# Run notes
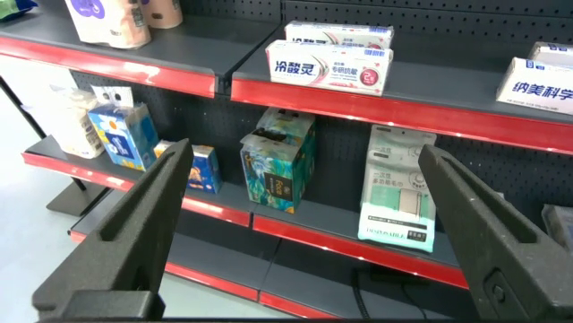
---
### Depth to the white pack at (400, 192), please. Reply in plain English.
It's about 71.9 cm away.

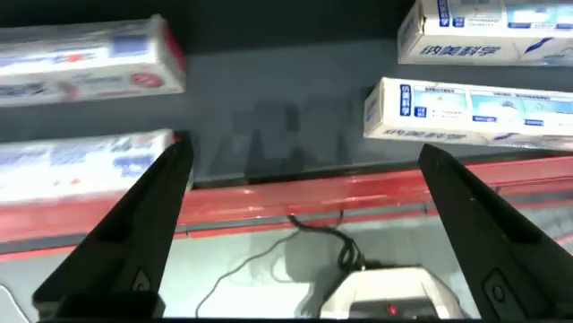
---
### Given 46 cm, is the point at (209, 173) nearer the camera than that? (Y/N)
Y

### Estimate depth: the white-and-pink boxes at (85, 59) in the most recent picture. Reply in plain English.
The white-and-pink boxes at (85, 59) in the most recent picture sits about 24.6 cm away.

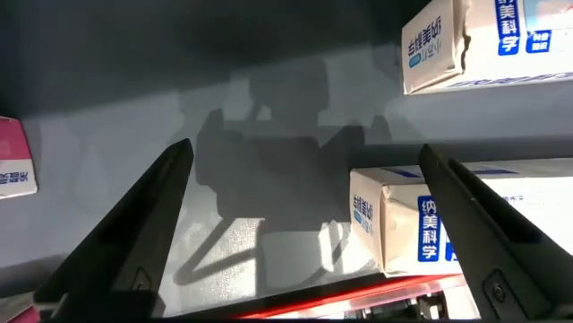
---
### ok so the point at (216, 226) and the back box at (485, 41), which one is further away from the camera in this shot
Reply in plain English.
The point at (216, 226), it's more distant.

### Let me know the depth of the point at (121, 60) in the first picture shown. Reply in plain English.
That's 58.1 cm.

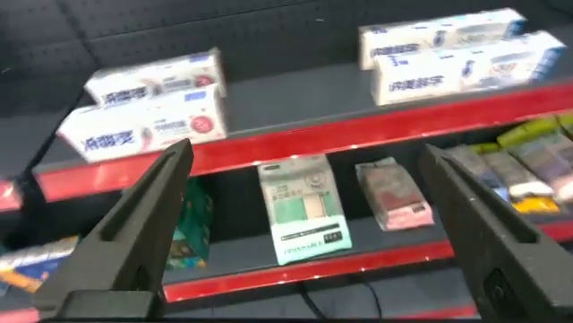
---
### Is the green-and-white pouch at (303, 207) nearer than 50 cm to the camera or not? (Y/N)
N

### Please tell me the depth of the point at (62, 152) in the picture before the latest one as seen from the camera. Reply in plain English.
17.5 cm, roughly.

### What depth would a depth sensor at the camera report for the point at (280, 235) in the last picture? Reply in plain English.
It's 66.3 cm away.

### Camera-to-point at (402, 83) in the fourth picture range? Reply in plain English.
Depth: 38.4 cm.

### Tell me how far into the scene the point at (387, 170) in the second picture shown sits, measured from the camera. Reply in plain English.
About 28.7 cm.

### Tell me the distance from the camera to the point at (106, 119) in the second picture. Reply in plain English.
The depth is 29.2 cm.

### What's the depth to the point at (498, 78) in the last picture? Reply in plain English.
Maybe 37.6 cm.

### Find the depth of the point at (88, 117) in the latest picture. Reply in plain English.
About 36.1 cm.

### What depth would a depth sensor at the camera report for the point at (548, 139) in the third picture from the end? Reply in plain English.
The depth is 24.5 cm.

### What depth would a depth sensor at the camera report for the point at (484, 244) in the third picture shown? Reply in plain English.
8.1 cm or so.

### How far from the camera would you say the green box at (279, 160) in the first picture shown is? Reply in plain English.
About 66.4 cm from the camera.

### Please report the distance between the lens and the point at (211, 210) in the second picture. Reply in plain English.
Approximately 28.8 cm.

